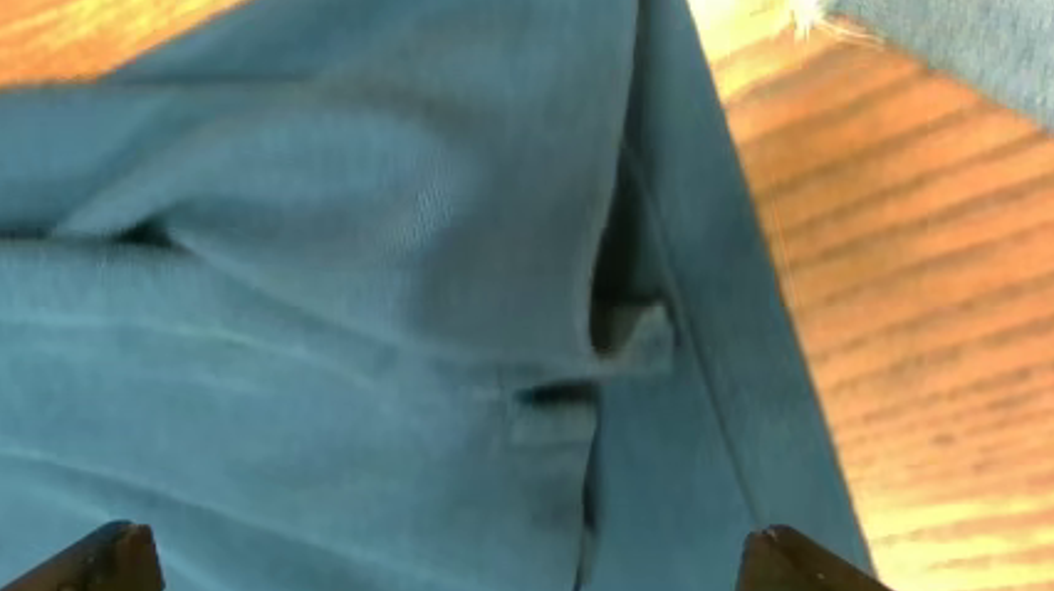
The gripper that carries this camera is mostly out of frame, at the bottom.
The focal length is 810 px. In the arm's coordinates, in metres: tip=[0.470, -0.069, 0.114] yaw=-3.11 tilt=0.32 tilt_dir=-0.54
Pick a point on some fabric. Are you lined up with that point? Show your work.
Fabric: at (308, 293)
Spot straight below the gripper: (566, 307)
Error right in the image: about -0.066 m
Error up in the image: about -0.001 m
Image right, in the arm's axes = (cos(yaw), sin(yaw)) = (cos(-3.11), sin(-3.11)) = (-1.000, -0.032)
Image up, in the arm's axes = (-sin(yaw), cos(yaw)) = (0.032, -1.000)
Move = error right * image right + error up * image up = -0.066 * (-1.000, -0.032) + (-0.001) * (0.032, -1.000) = (0.066, 0.003) m
Target = tip + move = (0.470, -0.069) + (0.066, 0.003) = (0.536, -0.066) m
Distance to move = sqrt(0.066^2 + 0.003^2) = 0.066 m
Lined up (within 0.02 m)? 0.066 >= 0.02, so no
